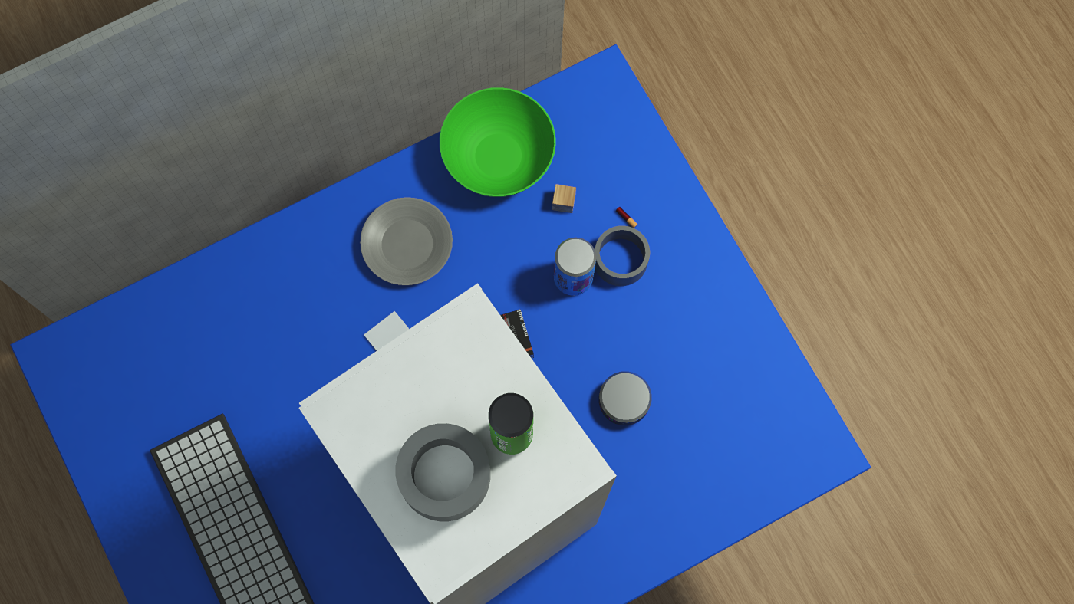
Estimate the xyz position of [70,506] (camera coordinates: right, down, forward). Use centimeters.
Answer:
(-98.2, 43.1, 304.2)

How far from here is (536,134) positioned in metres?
2.467

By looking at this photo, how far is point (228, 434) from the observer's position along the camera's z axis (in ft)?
7.669

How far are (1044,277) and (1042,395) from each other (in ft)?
0.877

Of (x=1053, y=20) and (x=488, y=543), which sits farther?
(x=1053, y=20)

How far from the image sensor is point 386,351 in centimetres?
183.8

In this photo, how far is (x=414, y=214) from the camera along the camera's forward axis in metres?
2.444

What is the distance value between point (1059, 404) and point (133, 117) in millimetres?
2013

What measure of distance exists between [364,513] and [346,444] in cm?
53.9

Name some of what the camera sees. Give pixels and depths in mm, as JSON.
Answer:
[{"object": "plate", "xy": [406, 241], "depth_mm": 2436}]

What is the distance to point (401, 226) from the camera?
2443mm

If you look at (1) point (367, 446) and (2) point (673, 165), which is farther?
(2) point (673, 165)

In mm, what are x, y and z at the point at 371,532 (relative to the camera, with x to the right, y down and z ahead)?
(-265, 369, 2312)

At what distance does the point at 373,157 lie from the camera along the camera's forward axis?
9.816ft

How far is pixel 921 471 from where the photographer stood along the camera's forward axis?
10.088ft

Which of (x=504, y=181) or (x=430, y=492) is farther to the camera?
(x=504, y=181)

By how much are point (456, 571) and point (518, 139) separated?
0.945 meters

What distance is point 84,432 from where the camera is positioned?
235.1 centimetres
